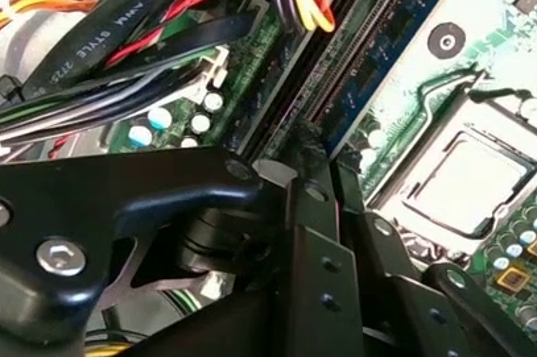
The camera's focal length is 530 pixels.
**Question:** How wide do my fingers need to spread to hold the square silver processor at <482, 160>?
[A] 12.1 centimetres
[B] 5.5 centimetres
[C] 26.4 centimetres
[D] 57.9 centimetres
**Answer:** B

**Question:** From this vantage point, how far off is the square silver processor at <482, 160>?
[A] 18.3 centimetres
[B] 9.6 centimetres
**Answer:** A

